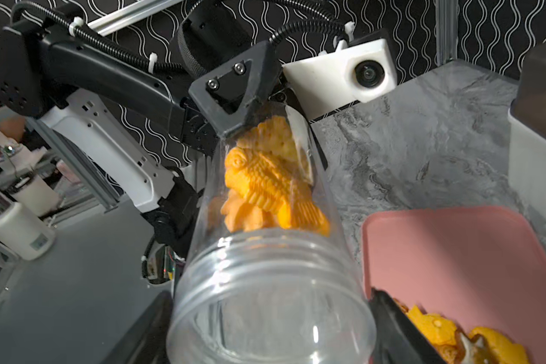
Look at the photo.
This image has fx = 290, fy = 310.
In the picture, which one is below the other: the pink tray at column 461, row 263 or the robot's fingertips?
In the picture, the robot's fingertips are below the pink tray at column 461, row 263.
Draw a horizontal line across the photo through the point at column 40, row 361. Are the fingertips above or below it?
In the photo, the fingertips are above the point at column 40, row 361.
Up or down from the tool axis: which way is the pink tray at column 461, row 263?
Shift down.
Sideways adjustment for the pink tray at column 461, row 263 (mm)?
My estimate is 253 mm right.
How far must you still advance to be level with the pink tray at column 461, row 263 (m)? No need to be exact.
Estimated 0.22 m.
